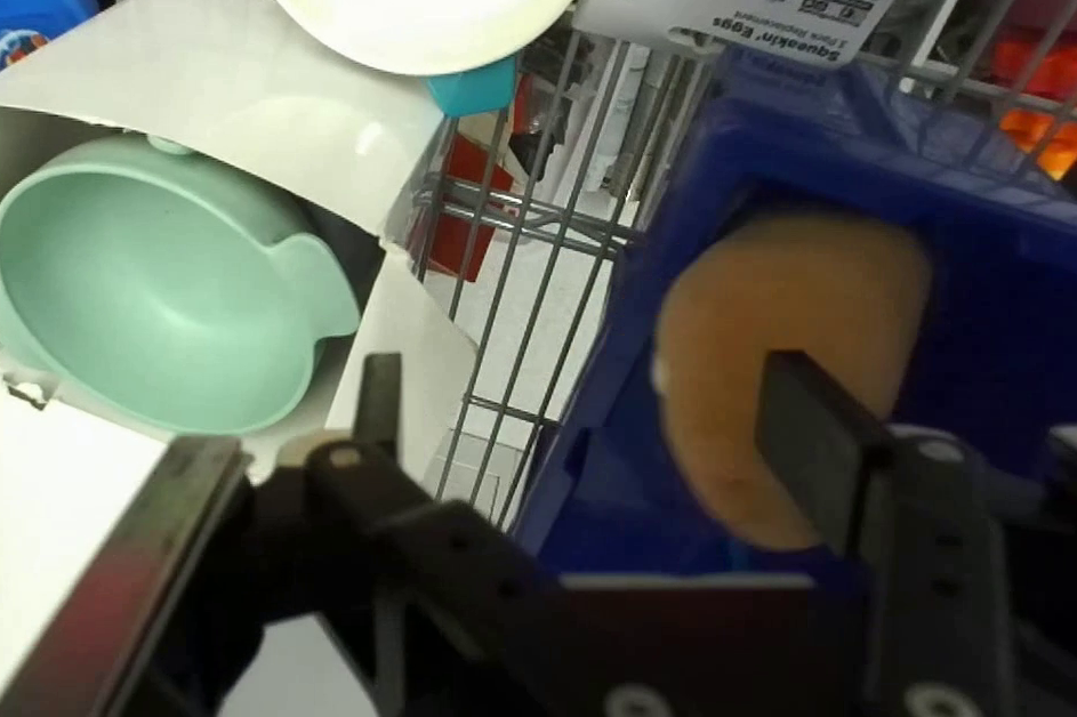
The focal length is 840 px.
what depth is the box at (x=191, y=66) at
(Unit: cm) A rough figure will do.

30 cm

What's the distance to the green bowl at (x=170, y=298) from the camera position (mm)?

327 mm

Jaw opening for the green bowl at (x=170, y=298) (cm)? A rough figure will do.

11 cm

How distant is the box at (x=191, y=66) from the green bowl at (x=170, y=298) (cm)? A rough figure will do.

9 cm

